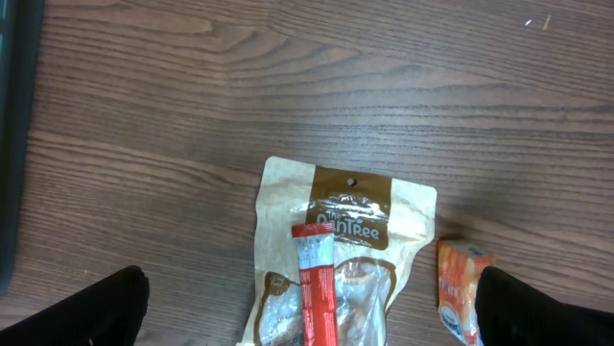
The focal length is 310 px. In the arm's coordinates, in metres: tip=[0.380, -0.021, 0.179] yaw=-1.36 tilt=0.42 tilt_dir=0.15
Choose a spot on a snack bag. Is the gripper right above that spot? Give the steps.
Snack bag: at (376, 207)
Going straight down, the gripper lands at: (302, 207)
Error right in the image ~ 0.063 m
Error up in the image ~ 0.000 m
Image right, in the arm's axes = (cos(yaw), sin(yaw)) = (cos(-1.36), sin(-1.36)) = (0.209, -0.978)
Image up, in the arm's axes = (-sin(yaw), cos(yaw)) = (0.978, 0.209)
Move = error right * image right + error up * image up = 0.063 * (0.209, -0.978) + 0.000 * (0.978, 0.209) = (0.013, -0.062) m
Goal = tip + move = (0.380, -0.021) + (0.013, -0.062) = (0.393, -0.083) m
Distance to move = sqrt(0.013**2 + (-0.062)**2) = 0.063 m
Lined up (within 0.02 m)? 0.063 >= 0.02, so no
